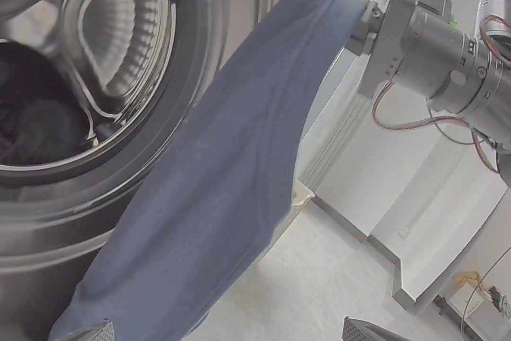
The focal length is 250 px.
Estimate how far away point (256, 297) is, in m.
0.785
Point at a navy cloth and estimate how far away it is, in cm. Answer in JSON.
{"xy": [212, 202], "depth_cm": 16.6}
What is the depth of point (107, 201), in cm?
26.6
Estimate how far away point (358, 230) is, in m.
2.161
